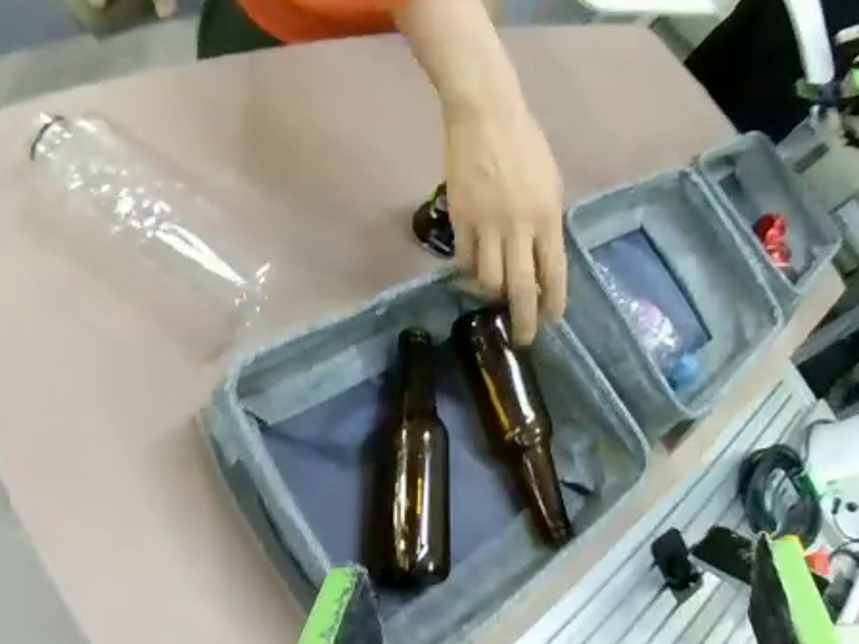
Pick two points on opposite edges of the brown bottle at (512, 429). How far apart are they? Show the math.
Actual size: about 4.8 cm
Endpoints: (492, 437), (549, 416)
Size in pixels = sqrt((549 - 492)^2 + (437 - 416)^2) = 61 px
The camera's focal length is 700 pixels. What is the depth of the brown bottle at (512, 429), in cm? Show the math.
Depth = focal length * actual size / size in pixels = 700 * 4.8 / 61 = 55.1 cm
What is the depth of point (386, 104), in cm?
69.8
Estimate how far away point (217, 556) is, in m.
0.44
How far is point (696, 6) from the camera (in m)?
1.35
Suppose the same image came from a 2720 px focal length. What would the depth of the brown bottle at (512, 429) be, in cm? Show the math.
Depth = focal length * actual size / size in pixels = 2720 * 4.8 / 61 = 214.0 cm
